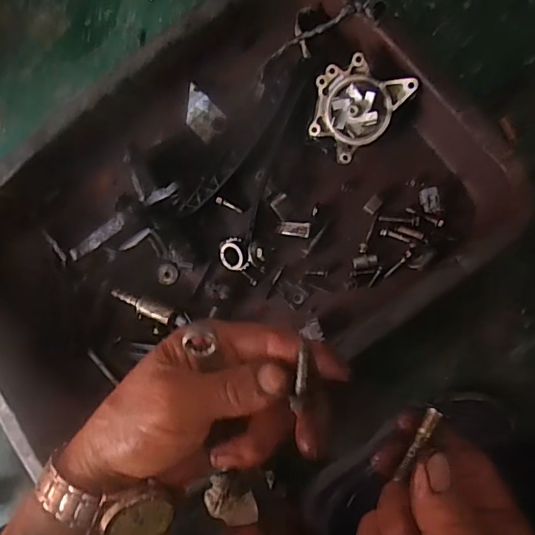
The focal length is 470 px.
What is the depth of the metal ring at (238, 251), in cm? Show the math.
Edge pixels: (231, 241), (231, 270)
Actual size ≈ 3.7 cm
Size in pixels = 270 - 241 = 29 px
Depth = focal length * actual size / size in pixels = 470 * 3.7 / 29 = 60.0 cm
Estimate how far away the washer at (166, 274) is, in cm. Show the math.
Edge pixels: (167, 262), (167, 285)
Actual size ≈ 3.1 cm
Size in pixels = 285 - 262 = 23 px
Depth = focal length * actual size / size in pixels = 470 * 3.1 / 23 = 63.3 cm
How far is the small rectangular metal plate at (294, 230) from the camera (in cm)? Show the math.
Edge pixels: (277, 228), (310, 231)
Actual size ≈ 4.3 cm
Size in pixels = sqrt((310 - 277)^2 + (231 - 228)^2) = 33 px
Depth = focal length * actual size / size in pixels = 470 * 4.3 / 33 = 61.2 cm
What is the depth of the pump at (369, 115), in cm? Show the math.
Edge pixels: (408, 77), (341, 164)
Actual size ≈ 13.0 cm
Size in pixels = sqrt((408 - 341)^2 + (164 - 77)^2) = 110 px
Depth = focal length * actual size / size in pixels = 470 * 13.0 / 110 = 55.5 cm
